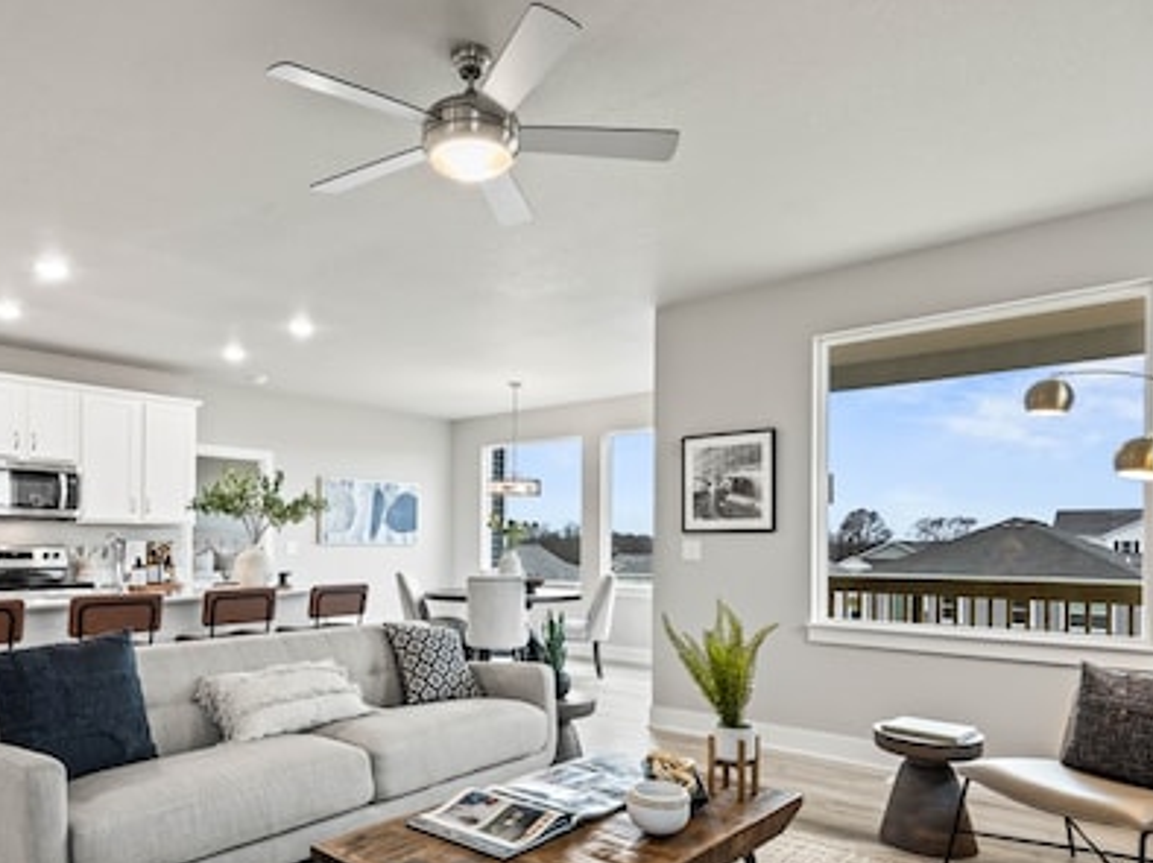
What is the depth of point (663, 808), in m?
2.016
